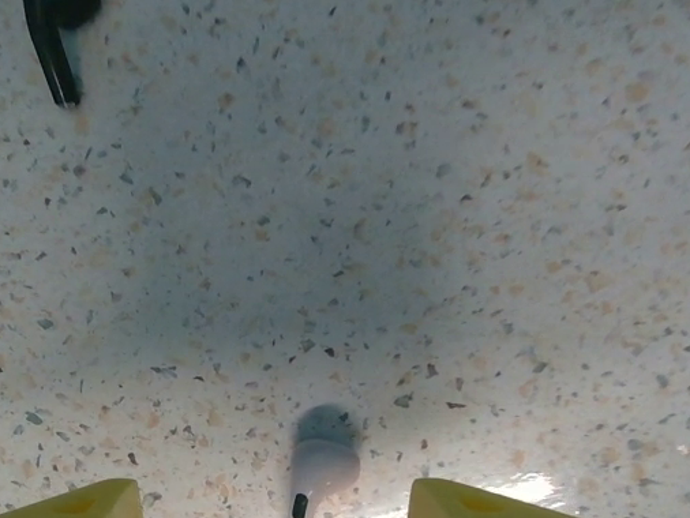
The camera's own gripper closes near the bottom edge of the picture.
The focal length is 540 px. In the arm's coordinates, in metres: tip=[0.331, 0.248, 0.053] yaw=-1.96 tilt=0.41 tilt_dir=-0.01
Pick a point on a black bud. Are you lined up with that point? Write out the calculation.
Black bud: pixel (57, 23)
Going straight down, the gripper lands at: (298, 437)
Offset right in the image ≈ -0.054 m
Offset up in the image ≈ 0.098 m
Image right, in the arm's axes = (cos(yaw), sin(yaw)) = (cos(-1.96), sin(-1.96)) = (-0.379, -0.925)
Image up, in the arm's axes = (-sin(yaw), cos(yaw)) = (0.925, -0.379)
Move = offset right · image right + offset up · image up = -0.054 · (-0.379, -0.925) + 0.098 · (0.925, -0.379) = (0.111, 0.013) m
New position = tip + move = (0.331, 0.248) + (0.111, 0.013) = (0.442, 0.261) m
Distance to move = √(0.111² + 0.013²) = 0.112 m
Lined up (within 0.02 m)? 0.112 ≥ 0.02, so no
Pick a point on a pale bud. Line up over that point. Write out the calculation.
Pale bud: pixel (315, 483)
Going straight down, the gripper lands at: (298, 437)
Offset right in the image ≈ 0.004 m
Offset up in the image ≈ -0.010 m
Image right, in the arm's axes = (cos(yaw), sin(yaw)) = (cos(-1.96), sin(-1.96)) = (-0.379, -0.925)
Image up, in the arm's axes = (-sin(yaw), cos(yaw)) = (0.925, -0.379)
Move = offset right · image right + offset up · image up = 0.004 · (-0.379, -0.925) + (-0.010) · (0.925, -0.379) = (-0.011, 0.000) m
New position = tip + move = (0.331, 0.248) + (-0.011, 0.000) = (0.320, 0.248) m
Distance to move = √((-0.011)² + 0.000²) = 0.011 m
Lined up before the move (within 0.02 m)? 0.011 < 0.02, so yes
